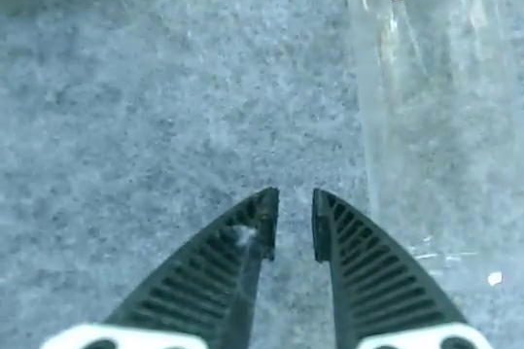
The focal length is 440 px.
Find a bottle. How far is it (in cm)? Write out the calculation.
Location: (448, 158)
Endpoints: (358, 100), (514, 74)
Span in pixels = sqrt((514 - 358)**2 + (100 - 74)**2) = 158 px
True span ~ 5.1 cm
Depth = focal length * true span / span in pixels = 440 * 5.1 / 158 = 14.2 cm
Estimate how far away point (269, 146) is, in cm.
13.8
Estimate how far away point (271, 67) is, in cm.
14.2
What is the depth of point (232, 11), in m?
0.14
